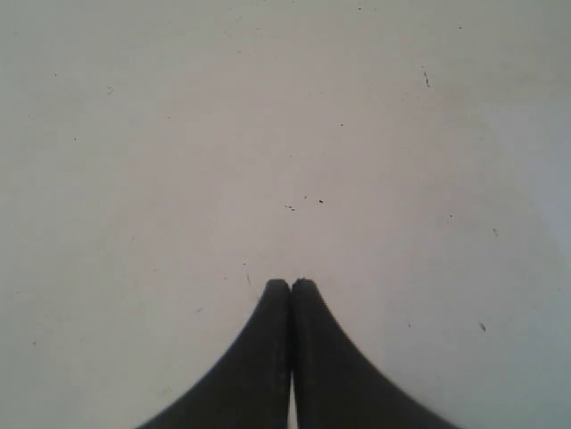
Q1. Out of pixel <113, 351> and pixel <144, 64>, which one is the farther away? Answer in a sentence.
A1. Of pixel <113, 351> and pixel <144, 64>, the camera is farther from pixel <144, 64>.

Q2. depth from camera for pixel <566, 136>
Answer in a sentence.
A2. In this image, the depth of pixel <566, 136> is roughly 36.0 cm.

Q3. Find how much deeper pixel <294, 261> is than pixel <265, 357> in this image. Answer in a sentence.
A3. The additional distance from the camera to pixel <294, 261>, beyond pixel <265, 357>, is 20.2 cm.

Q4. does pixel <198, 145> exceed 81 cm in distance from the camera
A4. no

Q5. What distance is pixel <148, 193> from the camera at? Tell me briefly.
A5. The picture puts pixel <148, 193> at a depth of 33.2 cm.

